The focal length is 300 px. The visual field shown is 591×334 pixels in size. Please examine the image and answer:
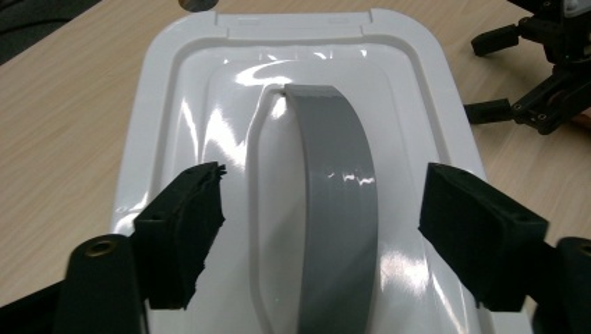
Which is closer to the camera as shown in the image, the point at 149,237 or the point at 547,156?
the point at 149,237

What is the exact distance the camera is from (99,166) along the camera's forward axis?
0.930 ft

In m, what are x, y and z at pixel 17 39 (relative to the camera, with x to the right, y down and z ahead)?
(-1.062, -0.488, 1.149)

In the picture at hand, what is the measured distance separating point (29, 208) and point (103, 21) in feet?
0.738

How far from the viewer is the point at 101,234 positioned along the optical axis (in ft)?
0.852

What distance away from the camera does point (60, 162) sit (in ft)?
0.932

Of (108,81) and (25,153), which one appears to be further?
(108,81)

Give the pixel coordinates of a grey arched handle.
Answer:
(335, 181)

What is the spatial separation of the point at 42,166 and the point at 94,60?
0.419 ft

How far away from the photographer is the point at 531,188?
289 millimetres

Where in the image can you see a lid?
(209, 63)

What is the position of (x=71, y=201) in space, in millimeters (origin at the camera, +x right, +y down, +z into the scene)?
(-202, 31, 270)

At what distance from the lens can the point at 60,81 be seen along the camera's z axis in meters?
0.319

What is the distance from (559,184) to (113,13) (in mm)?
519

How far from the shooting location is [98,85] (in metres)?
0.318

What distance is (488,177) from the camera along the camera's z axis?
292 millimetres

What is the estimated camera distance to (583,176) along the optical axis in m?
0.296

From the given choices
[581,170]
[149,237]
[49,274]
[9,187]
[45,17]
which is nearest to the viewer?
[149,237]

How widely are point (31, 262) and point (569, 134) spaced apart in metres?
0.522
